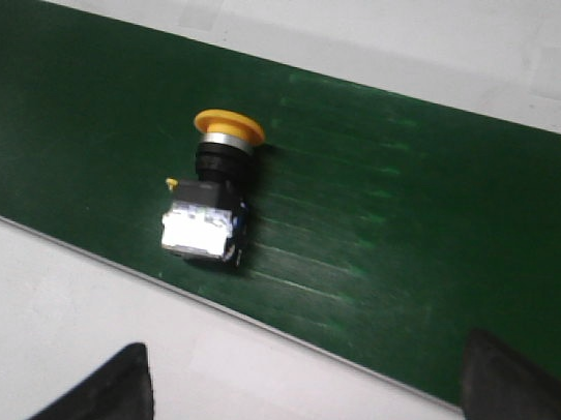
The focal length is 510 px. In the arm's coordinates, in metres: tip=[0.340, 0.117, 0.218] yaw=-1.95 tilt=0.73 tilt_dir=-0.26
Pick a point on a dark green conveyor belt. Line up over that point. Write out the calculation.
Dark green conveyor belt: at (416, 222)
Where the gripper would land: (350, 410)
Gap right in the image ≈ 0.043 m
Gap up in the image ≈ 0.090 m
Image right, in the arm's axes = (cos(yaw), sin(yaw)) = (cos(-1.95), sin(-1.95)) = (-0.370, -0.929)
Image up, in the arm's axes = (-sin(yaw), cos(yaw)) = (0.929, -0.370)
Move = gap right × image right + gap up × image up = 0.043 × (-0.370, -0.929) + 0.090 × (0.929, -0.370) = (0.068, -0.073) m
New position = tip + move = (0.340, 0.117) + (0.068, -0.073) = (0.408, 0.044) m
Distance to move = √(0.068² + (-0.073)²) = 0.100 m
Lined up already (within 0.02 m)? 0.100 ≥ 0.02, so no
